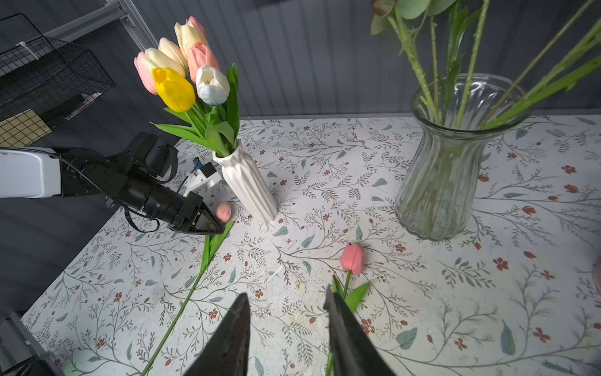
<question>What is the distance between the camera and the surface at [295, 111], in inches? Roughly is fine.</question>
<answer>Depth: 27 in.</answer>
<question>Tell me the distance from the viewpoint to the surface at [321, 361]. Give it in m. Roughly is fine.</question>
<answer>It's about 0.29 m away.</answer>
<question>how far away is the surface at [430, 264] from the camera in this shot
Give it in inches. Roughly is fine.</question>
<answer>13 in, roughly.</answer>
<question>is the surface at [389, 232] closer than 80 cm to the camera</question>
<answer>Yes</answer>
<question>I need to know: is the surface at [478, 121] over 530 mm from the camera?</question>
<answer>No</answer>
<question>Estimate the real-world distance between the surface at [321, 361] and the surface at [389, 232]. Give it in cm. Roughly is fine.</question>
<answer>The distance is about 21 cm.</answer>
